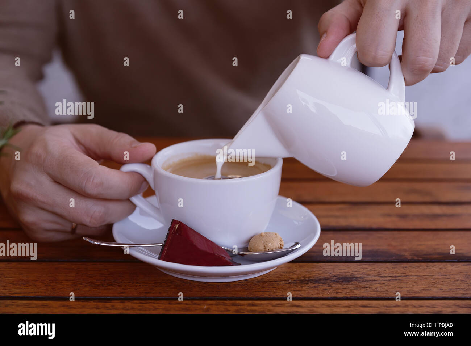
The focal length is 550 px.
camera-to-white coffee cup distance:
14.9 inches
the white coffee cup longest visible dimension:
4.4 inches
